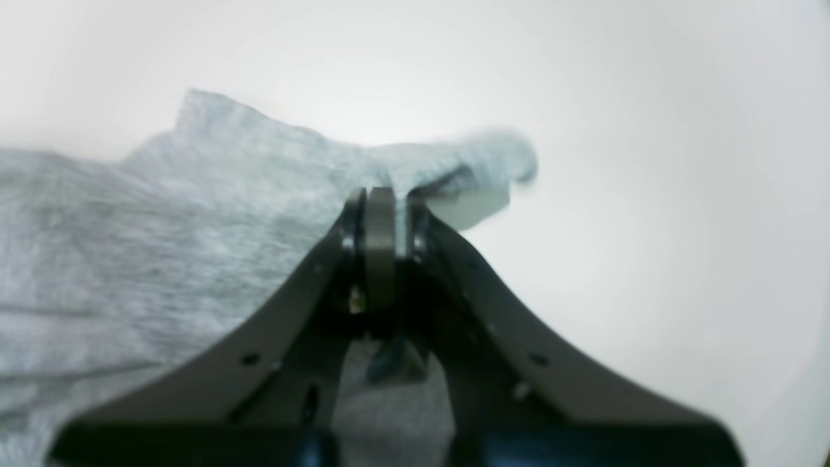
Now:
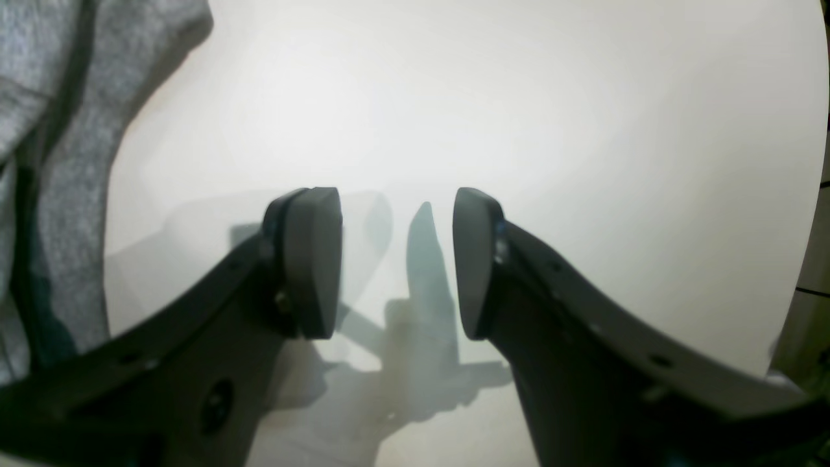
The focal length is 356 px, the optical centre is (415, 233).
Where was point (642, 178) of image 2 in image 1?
out of view
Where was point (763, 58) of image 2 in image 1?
out of view
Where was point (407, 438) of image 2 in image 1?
out of view
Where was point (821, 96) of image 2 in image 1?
out of view
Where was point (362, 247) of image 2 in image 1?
out of view
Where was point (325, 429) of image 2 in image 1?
out of view
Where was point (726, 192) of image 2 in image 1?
out of view
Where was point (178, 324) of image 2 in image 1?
on the gripper
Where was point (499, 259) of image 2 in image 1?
on the gripper
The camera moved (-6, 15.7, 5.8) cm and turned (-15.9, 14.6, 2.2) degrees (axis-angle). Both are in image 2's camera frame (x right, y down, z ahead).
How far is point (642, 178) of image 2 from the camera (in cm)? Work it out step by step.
Match in image 1: out of view, so can't triangulate
Depth by eye ≈ 17.2 cm
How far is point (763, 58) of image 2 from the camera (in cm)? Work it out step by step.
Match in image 1: out of view, so can't triangulate
Depth by eye ≈ 18.1 cm
